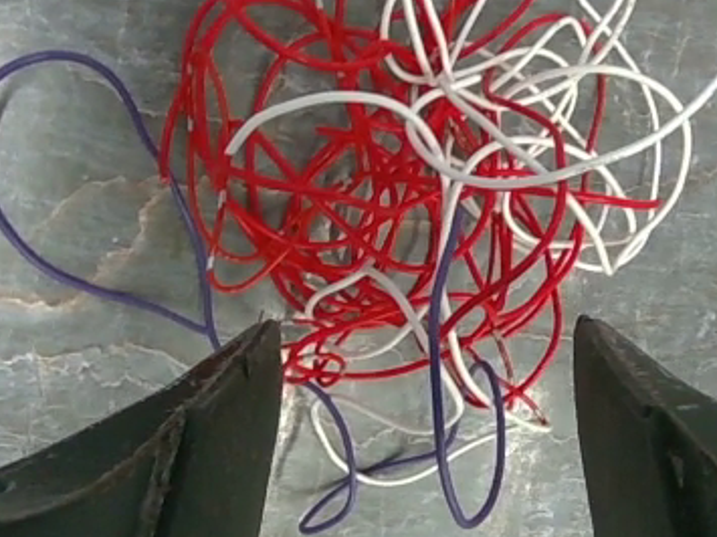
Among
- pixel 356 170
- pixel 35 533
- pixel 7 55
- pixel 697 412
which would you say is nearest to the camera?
pixel 35 533

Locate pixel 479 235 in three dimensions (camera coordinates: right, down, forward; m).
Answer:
(0.035, -0.010, 0.228)

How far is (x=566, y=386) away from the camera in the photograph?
254 mm

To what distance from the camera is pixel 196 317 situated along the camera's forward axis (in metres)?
0.211

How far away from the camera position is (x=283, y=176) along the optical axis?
0.687ft

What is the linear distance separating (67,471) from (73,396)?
12.9 cm

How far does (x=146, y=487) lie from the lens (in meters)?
0.084

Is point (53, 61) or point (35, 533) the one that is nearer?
point (35, 533)

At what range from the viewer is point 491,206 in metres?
0.213

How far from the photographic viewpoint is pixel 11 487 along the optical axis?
0.261 ft

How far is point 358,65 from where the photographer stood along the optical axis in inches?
6.79

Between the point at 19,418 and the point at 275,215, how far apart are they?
8.0cm

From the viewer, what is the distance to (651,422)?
0.304ft

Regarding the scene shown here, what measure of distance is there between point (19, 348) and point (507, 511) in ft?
0.510

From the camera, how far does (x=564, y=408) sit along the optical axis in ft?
0.840

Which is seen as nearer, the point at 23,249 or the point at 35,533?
the point at 35,533

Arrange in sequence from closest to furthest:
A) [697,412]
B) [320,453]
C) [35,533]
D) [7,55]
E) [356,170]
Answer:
[35,533] → [697,412] → [7,55] → [356,170] → [320,453]

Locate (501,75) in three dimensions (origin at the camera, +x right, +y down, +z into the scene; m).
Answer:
(0.040, -0.053, 0.213)

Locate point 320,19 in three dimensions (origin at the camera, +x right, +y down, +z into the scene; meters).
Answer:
(-0.009, -0.062, 0.198)

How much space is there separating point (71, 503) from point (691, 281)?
23.4 cm

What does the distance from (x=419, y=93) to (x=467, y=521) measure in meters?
0.137

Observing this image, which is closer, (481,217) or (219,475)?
(219,475)
